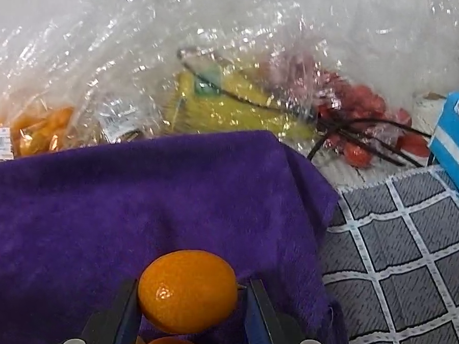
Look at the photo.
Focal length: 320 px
Is the orange @ (187, 289) nearer to the camera than the purple fleece towel @ (26, 246), or the other way round?
The orange is the nearer one.

Planning a pinch grasp: is the orange @ (187, 289) narrower than the 3 inches finger gap?
yep

